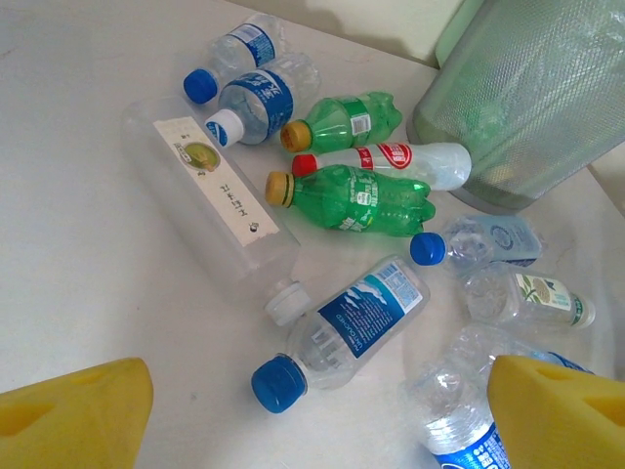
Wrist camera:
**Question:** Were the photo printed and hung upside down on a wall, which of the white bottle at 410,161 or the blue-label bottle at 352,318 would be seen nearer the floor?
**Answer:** the white bottle

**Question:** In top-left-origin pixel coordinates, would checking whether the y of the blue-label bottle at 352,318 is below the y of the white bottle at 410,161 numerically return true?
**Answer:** no

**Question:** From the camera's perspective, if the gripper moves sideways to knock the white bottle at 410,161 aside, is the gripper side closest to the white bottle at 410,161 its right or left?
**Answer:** right

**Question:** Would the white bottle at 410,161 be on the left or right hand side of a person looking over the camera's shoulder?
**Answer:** right

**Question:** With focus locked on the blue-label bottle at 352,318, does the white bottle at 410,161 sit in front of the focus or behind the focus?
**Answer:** behind the focus

